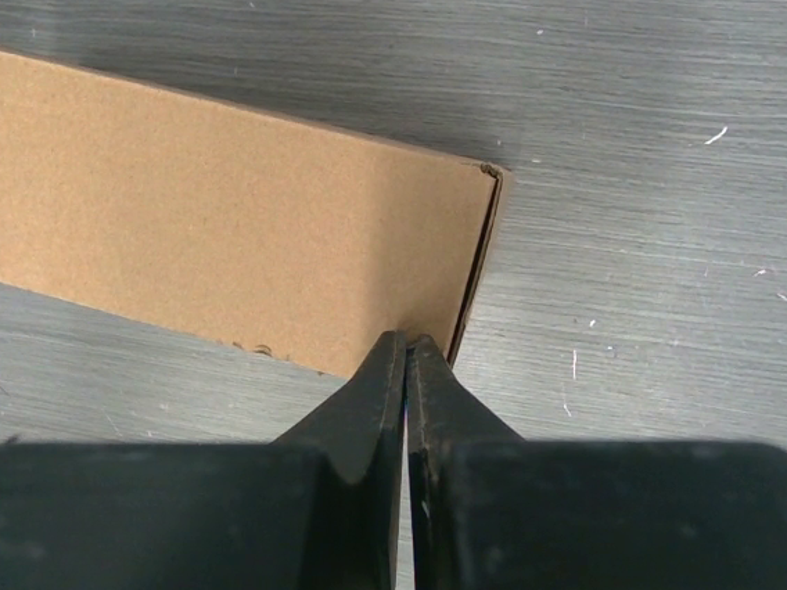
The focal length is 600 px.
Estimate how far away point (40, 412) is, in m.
0.39
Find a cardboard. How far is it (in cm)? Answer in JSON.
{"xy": [277, 234], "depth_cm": 15.0}
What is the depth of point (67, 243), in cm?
15.8
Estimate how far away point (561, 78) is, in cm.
30.3
